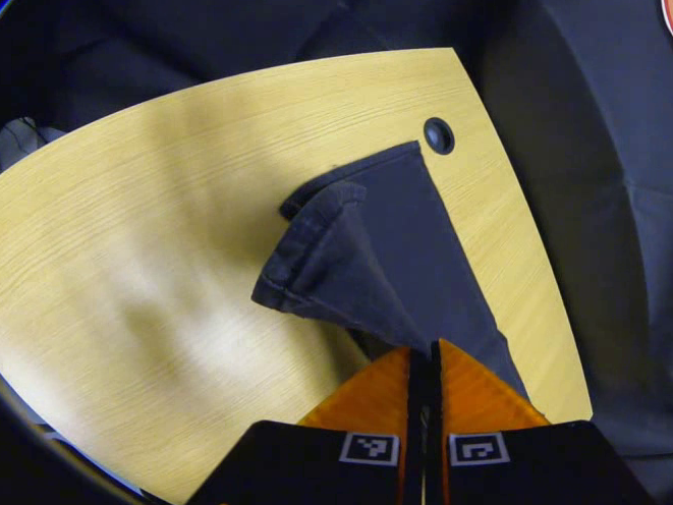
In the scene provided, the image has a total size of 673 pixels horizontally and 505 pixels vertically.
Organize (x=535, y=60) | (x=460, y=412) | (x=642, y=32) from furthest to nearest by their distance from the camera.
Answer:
1. (x=535, y=60)
2. (x=642, y=32)
3. (x=460, y=412)

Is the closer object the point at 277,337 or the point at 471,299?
the point at 277,337

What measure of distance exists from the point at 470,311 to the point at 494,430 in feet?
1.12

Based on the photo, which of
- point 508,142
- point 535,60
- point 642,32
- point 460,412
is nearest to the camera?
point 460,412

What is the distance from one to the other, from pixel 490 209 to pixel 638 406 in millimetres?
805

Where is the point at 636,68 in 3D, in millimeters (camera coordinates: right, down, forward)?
(355, -259, 208)

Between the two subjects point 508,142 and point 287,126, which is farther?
point 508,142

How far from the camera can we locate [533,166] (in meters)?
0.44

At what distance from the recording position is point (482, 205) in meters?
0.42

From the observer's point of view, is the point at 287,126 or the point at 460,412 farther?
the point at 287,126

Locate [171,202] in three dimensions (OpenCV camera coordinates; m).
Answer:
(-0.137, -0.040, 0.239)

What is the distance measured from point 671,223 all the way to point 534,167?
0.828 feet

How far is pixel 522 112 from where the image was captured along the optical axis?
1.283 feet

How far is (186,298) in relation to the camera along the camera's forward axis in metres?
0.25

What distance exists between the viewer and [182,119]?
24.0 cm

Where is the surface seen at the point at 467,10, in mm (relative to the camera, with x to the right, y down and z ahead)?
(175, -436, 350)

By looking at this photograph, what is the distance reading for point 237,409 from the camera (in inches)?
10.09

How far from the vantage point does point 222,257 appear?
0.856 feet

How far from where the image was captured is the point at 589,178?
1.177ft

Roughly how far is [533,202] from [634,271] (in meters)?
0.23

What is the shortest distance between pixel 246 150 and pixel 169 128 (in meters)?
0.08

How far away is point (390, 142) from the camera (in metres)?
0.35
